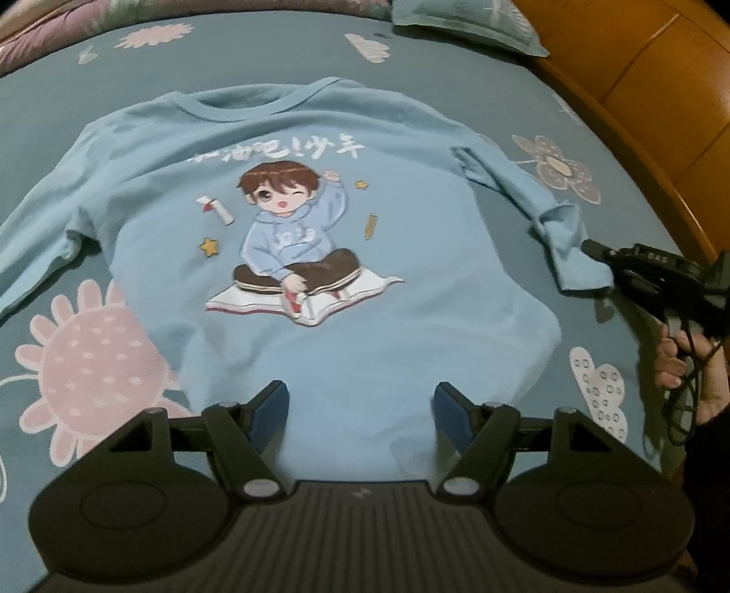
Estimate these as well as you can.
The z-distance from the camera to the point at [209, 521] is 4.8 centimeters.
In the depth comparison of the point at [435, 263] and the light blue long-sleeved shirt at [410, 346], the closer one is the light blue long-sleeved shirt at [410, 346].
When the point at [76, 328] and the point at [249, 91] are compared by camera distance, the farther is the point at [249, 91].
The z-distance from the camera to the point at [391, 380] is 19.3 centimeters.
